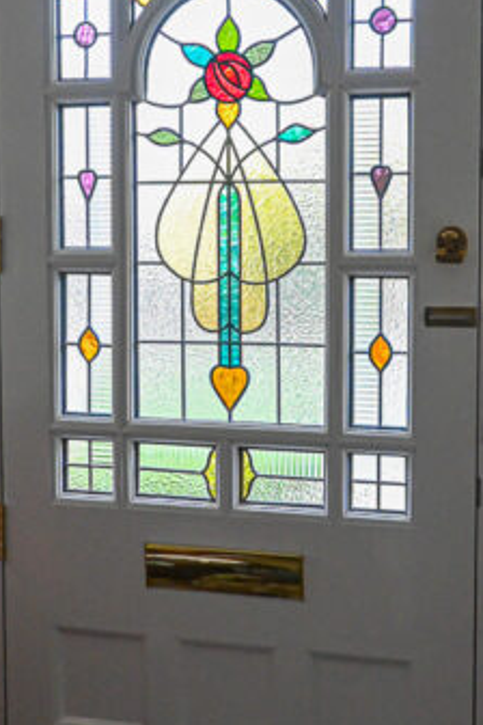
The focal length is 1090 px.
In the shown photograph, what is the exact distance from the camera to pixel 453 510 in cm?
204

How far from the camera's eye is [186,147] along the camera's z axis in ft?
6.93

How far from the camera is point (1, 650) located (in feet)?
7.69

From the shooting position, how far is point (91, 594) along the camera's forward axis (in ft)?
7.44

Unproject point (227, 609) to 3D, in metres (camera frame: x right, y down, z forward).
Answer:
(-0.03, 0.48, 2.18)

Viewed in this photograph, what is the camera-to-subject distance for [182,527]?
2196mm

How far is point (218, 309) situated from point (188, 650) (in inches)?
27.0

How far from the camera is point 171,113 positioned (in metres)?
2.11

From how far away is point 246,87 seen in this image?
2.06m

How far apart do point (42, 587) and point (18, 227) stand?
0.74m

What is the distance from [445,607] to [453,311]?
554mm

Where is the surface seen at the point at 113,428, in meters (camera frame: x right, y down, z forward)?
(-0.26, 0.13, 2.21)

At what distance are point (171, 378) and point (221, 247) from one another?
0.92 feet

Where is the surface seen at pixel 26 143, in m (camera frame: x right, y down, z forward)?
(-0.43, -0.44, 2.19)

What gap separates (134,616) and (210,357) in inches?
21.6

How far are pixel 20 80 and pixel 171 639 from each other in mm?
1158

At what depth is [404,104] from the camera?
200 cm

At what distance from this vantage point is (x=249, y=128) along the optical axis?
2.07 meters
